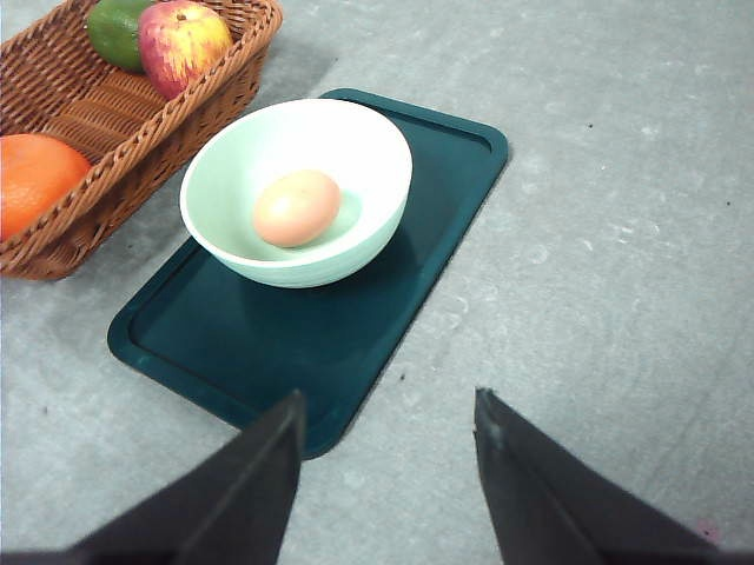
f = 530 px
The bowl at column 343, row 141 has a width of five inches.
The bowl at column 343, row 141 lies at a distance from the egg at column 296, row 208 of about two inches.
